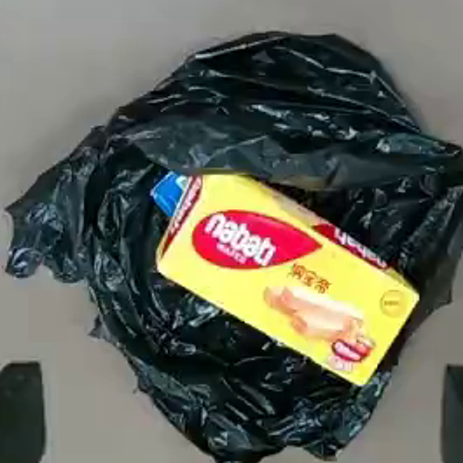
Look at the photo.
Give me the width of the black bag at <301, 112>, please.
About 326 millimeters
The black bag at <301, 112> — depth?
About 569 millimeters
